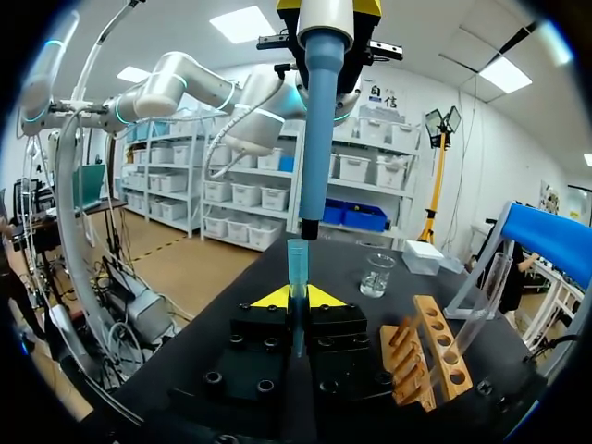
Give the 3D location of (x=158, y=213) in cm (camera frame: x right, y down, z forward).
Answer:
(-224.2, -5.1, 251.3)

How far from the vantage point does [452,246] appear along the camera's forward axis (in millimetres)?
2010

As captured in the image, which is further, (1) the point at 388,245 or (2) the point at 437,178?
(1) the point at 388,245

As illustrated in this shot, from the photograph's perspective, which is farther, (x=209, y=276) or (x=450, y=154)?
(x=450, y=154)

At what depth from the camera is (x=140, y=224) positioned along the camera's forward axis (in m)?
2.40

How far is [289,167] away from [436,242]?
6.713 feet

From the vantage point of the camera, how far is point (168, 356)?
0.16m

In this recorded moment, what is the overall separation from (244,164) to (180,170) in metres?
1.52

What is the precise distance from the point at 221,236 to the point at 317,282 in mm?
2008

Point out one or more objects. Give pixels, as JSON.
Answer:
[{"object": "beaker", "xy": [374, 275]}]

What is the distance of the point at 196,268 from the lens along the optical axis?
65.57 inches

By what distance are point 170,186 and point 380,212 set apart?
2.80 metres

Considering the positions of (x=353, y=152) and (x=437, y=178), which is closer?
(x=437, y=178)

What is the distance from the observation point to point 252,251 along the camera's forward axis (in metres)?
2.25

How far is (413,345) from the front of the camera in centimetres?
21.8

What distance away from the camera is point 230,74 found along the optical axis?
2.31 m

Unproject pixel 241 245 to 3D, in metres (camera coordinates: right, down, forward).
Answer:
(-0.663, 0.332, 2.149)

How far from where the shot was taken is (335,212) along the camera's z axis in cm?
179.2
